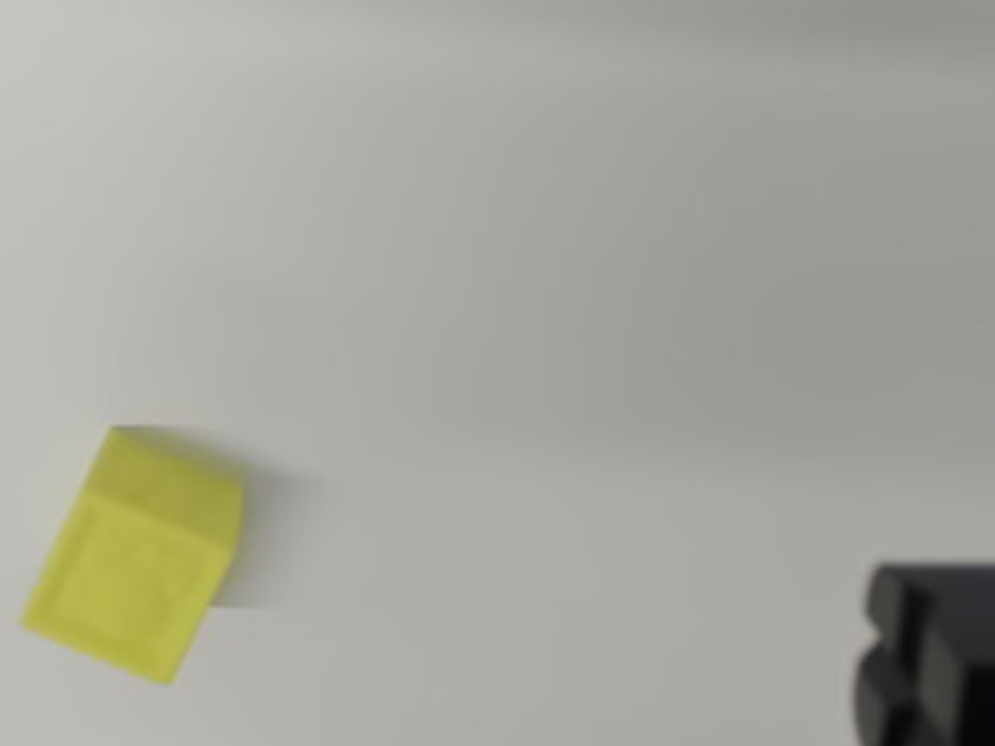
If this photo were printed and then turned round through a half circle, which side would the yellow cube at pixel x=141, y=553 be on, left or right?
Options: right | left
right
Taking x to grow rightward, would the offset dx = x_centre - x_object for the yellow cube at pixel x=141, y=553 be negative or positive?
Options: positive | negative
positive
